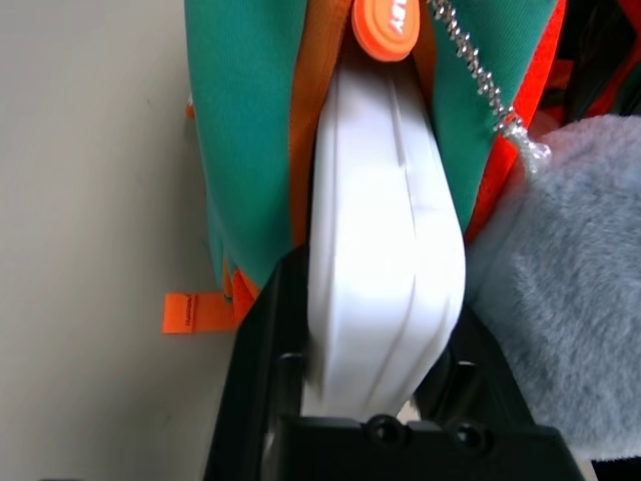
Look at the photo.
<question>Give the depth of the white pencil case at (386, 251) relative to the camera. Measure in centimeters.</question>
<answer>7.5 centimeters or so.</answer>
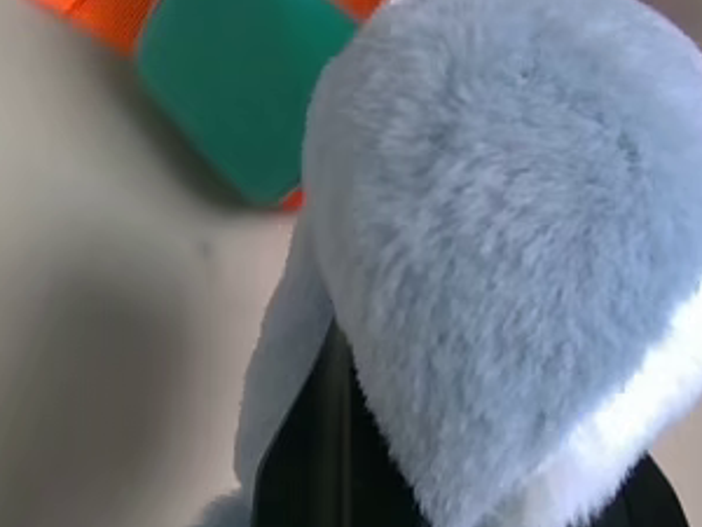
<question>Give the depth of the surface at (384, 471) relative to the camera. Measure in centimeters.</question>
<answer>8.5 centimeters or so.</answer>
